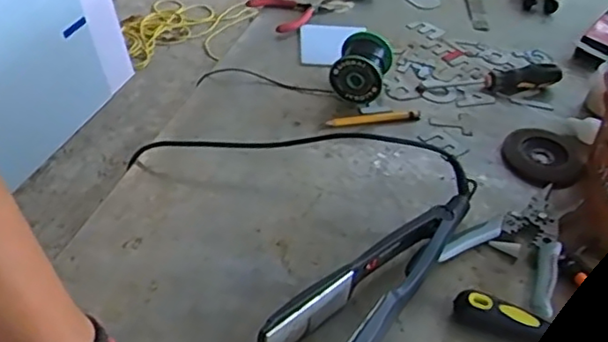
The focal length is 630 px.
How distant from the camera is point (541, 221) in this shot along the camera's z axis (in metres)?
0.682

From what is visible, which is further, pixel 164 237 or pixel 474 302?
pixel 164 237

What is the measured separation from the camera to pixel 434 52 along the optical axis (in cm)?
95.0

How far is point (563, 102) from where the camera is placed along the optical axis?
0.883 meters

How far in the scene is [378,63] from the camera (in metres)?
0.819

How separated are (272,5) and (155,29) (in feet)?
4.870

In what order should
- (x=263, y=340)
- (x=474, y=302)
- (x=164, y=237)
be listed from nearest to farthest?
(x=263, y=340), (x=474, y=302), (x=164, y=237)

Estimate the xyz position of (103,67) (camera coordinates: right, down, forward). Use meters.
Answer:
(-0.623, -0.322, 1.950)

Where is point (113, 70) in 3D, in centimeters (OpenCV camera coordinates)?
(-61.0, -32.3, 200.7)

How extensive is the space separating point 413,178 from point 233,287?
0.843ft

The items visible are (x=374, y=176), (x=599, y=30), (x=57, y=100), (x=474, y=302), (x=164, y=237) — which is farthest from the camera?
(x=57, y=100)

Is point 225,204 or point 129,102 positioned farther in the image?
point 129,102

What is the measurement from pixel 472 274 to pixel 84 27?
1552mm

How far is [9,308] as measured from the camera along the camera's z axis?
0.328 meters

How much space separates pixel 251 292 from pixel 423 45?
53.7 centimetres

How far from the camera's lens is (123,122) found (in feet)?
6.607

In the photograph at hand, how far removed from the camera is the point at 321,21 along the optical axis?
0.992m

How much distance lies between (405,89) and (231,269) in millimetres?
392

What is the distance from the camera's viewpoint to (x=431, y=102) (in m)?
0.850

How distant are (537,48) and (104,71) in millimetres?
1406

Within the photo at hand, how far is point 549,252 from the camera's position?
0.640 metres

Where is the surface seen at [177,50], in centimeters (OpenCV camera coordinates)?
(-45.9, -43.7, 228.0)

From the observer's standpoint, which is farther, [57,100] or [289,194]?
[57,100]
